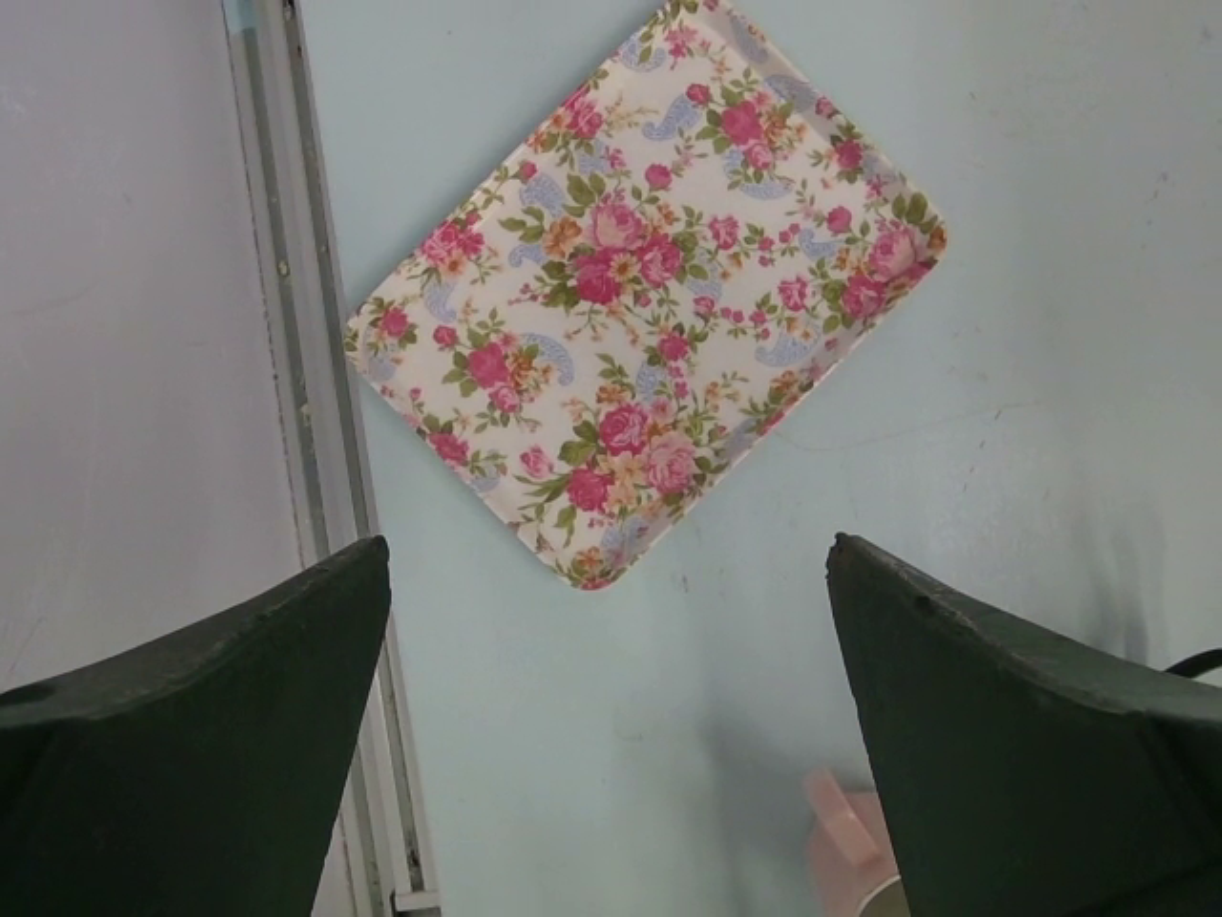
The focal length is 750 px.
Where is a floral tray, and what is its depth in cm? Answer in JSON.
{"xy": [697, 237], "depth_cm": 43.0}
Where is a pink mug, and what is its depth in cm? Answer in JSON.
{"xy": [850, 854], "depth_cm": 33.2}
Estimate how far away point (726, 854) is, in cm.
43.2
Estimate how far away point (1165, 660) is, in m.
0.426
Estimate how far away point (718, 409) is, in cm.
43.1
